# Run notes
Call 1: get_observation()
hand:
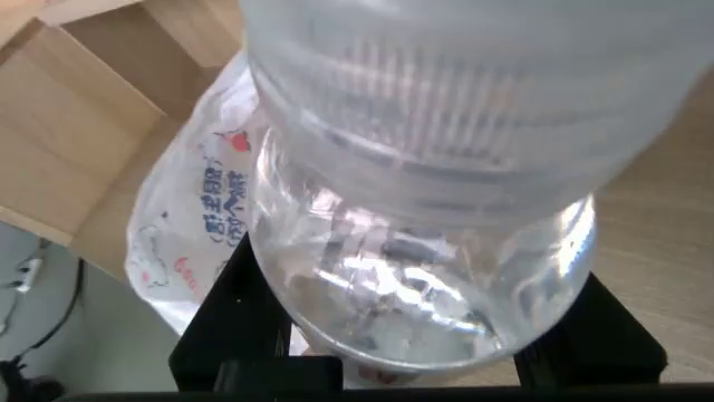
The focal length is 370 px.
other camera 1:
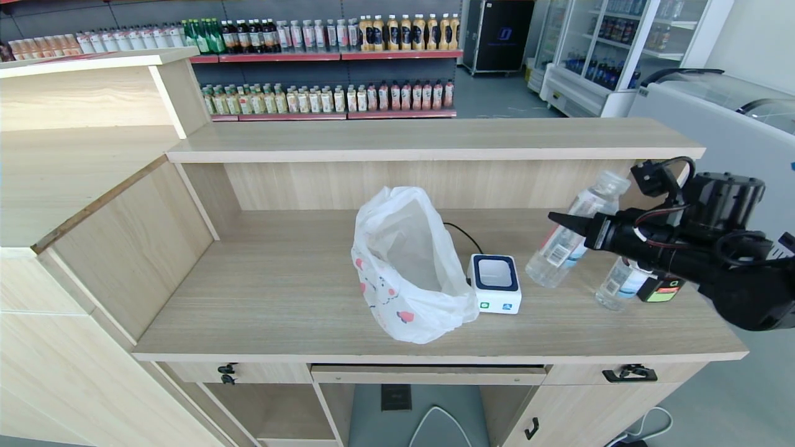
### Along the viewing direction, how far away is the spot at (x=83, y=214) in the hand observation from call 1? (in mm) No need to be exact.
710mm

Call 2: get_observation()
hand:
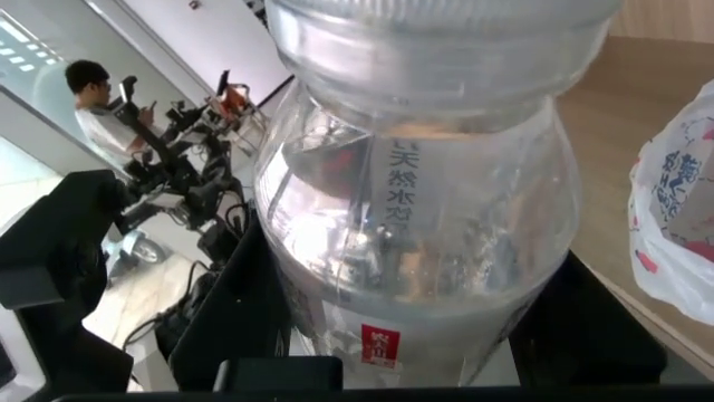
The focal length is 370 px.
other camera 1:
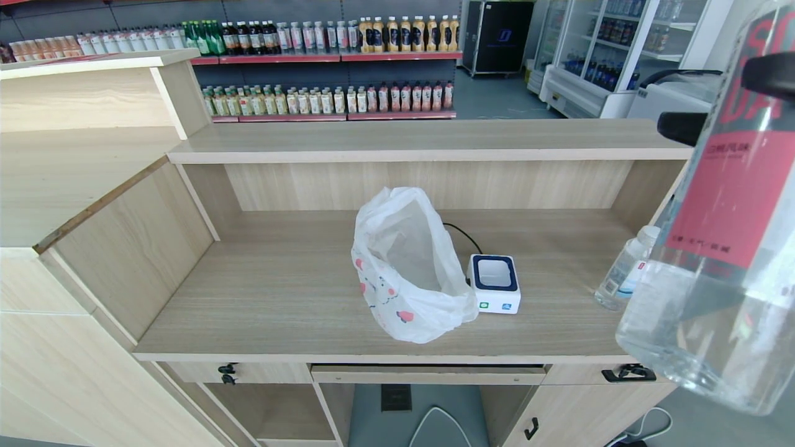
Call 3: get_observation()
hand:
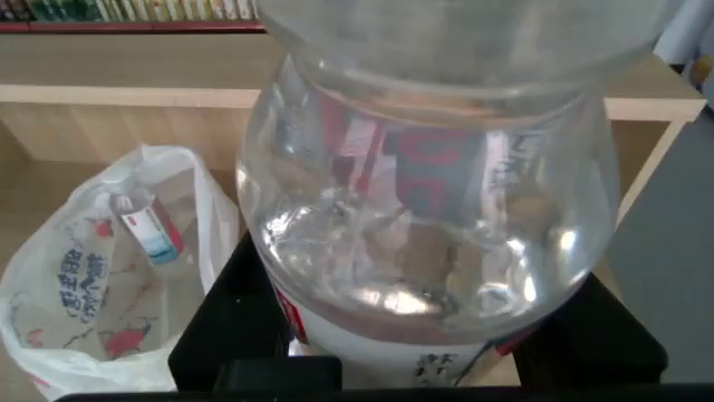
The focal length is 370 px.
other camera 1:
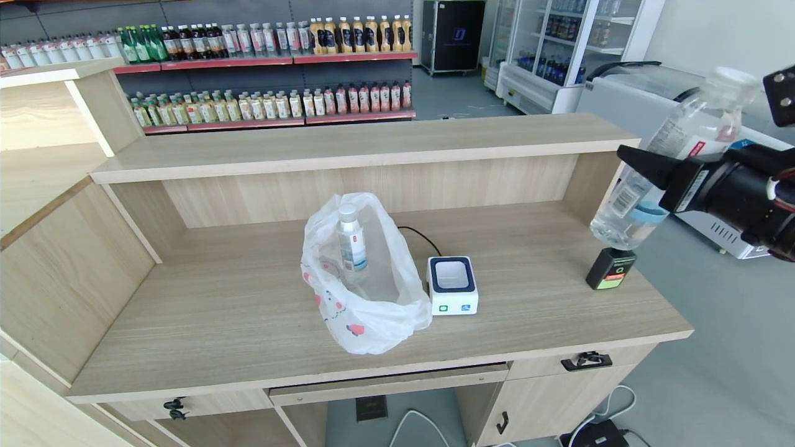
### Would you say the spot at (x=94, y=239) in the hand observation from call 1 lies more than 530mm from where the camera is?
Yes

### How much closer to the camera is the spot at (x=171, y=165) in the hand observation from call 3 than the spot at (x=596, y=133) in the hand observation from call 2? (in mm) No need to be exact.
178mm

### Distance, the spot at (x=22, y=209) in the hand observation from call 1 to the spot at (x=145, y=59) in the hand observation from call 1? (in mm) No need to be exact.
351mm

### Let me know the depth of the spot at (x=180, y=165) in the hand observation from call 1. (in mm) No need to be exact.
407mm

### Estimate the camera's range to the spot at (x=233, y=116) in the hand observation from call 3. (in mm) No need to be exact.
648mm

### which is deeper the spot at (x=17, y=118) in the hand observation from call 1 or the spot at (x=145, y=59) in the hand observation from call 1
The spot at (x=145, y=59) in the hand observation from call 1

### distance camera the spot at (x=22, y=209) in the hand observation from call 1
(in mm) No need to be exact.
638mm

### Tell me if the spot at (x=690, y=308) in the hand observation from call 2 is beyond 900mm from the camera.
No

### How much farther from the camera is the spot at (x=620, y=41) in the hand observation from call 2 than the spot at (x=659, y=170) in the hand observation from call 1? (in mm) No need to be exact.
495mm

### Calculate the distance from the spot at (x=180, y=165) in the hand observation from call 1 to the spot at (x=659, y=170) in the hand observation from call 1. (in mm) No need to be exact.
468mm

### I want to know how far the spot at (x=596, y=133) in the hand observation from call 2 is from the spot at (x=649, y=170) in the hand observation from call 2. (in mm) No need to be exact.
298mm

